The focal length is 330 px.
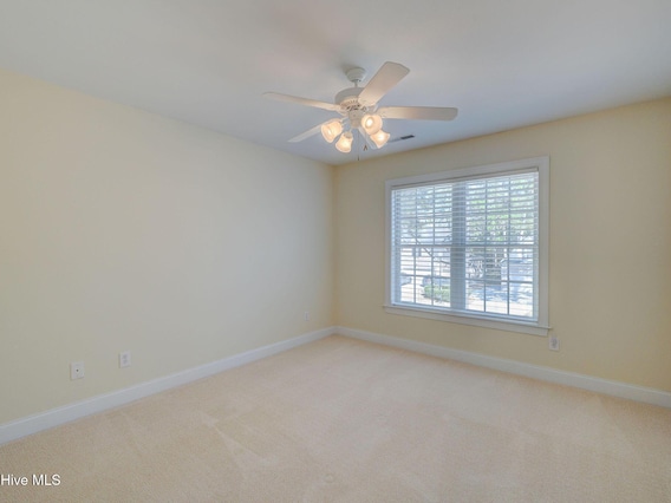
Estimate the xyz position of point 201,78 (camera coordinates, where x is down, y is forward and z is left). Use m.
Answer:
(-1.15, 2.20, 0.89)

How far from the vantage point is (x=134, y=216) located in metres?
2.68

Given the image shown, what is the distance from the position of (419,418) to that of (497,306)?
5.08 ft

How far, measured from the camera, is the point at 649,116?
2.60m

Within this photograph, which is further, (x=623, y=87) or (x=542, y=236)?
(x=542, y=236)

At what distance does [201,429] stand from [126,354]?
0.95 meters

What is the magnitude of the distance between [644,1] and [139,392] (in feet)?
13.0

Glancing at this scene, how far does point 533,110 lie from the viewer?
2.76 metres

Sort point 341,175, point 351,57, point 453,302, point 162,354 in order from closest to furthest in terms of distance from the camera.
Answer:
point 351,57
point 162,354
point 453,302
point 341,175

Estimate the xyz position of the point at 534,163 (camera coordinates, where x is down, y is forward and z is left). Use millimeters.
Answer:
(-811, 3095, -1828)

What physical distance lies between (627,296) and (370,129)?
2.54 meters

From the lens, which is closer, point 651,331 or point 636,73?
point 636,73

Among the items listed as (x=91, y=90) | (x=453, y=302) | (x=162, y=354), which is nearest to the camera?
(x=91, y=90)

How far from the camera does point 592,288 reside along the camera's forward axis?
2864 millimetres

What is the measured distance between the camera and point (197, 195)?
3.10 meters

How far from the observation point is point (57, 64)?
2014mm

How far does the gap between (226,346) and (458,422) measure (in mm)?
2230

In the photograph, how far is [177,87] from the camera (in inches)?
91.7

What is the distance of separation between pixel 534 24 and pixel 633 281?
2.19m

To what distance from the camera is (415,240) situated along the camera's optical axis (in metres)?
3.96

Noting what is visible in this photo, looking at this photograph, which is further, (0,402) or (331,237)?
(331,237)

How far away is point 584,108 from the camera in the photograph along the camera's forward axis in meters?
2.71

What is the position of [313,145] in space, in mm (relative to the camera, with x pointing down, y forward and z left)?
(-1167, 3672, 246)
